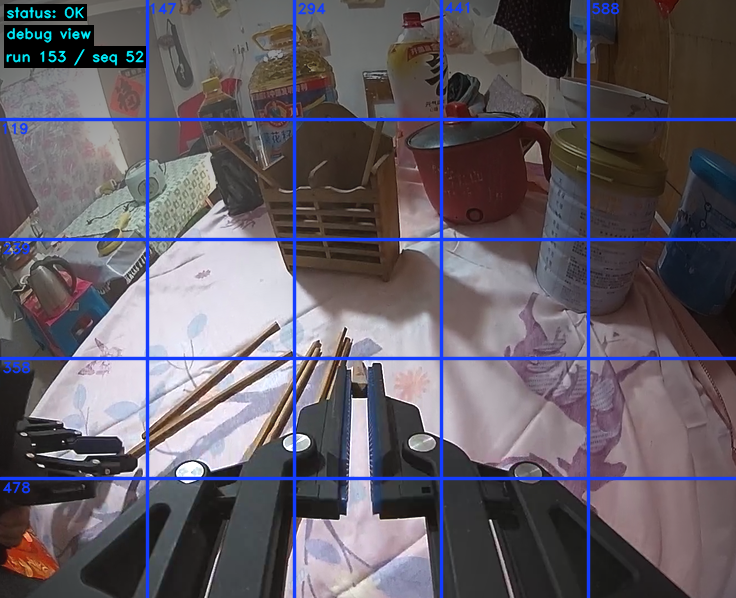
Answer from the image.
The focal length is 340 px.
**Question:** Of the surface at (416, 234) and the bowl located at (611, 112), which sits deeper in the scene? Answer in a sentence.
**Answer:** The surface at (416, 234) is further.

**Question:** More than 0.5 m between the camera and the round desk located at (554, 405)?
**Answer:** no

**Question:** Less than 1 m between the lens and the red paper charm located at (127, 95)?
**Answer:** no

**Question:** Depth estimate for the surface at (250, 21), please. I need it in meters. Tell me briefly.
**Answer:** Somewhere near 1.937 m.

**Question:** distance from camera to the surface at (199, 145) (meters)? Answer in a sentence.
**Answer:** I'd estimate 2.193 m.

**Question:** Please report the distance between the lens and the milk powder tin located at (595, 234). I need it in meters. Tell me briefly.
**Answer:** Looks like 0.267 m.

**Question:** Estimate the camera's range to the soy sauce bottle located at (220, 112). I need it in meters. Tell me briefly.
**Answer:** Around 0.480 m.

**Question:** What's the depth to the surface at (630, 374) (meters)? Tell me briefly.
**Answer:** 0.248 m, roughly.

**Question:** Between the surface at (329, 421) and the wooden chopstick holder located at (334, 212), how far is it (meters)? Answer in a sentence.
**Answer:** It's about 0.295 m.

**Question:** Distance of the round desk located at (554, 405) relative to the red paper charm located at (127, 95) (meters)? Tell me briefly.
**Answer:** Best guess: 3.235 m.

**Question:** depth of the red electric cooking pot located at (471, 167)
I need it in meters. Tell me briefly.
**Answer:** Somewhere near 0.386 m.

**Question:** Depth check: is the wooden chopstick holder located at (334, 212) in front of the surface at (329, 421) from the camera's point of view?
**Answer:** no

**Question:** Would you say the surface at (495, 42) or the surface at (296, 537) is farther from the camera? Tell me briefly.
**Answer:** Looks like the surface at (495, 42).

